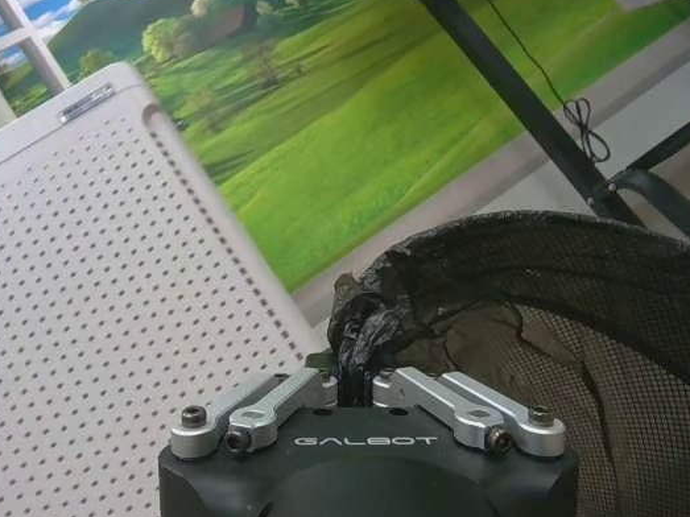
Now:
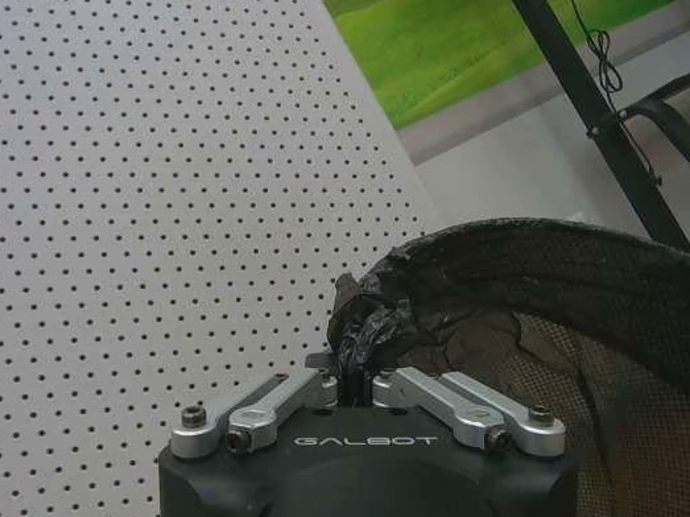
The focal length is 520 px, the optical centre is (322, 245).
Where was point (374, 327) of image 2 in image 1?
moved
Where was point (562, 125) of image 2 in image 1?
[563, 186]
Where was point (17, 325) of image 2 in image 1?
out of view
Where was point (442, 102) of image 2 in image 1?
[429, 187]
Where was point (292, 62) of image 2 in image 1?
[190, 294]
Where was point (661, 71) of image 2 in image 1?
[674, 104]
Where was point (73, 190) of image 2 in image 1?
[16, 447]
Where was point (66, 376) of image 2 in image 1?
out of view
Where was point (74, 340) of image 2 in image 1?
out of view
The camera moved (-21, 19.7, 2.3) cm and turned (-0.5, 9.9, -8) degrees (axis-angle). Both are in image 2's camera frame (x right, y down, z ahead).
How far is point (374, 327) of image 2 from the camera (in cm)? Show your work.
In image 1: it moved, so can't triangulate
Depth ~ 21.5 cm
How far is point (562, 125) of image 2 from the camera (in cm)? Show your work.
In image 1: (563, 186)
Lens distortion: small
Without the rotation = (563, 186) rotated by (0.5, -9.9, 8) degrees = (467, 211)
Shift in x = 467 - 562 = -95 px
Pixels from centre = 467 - 322 = 145 px
Depth = (focal length * move right - pixels from centre * move ahead) / shift = (520 * (-21) - 145 * 2.3) / (-95) = (-10920 - 333.5) / (-95) = -11253.5 / (-95) = 118.5 cm
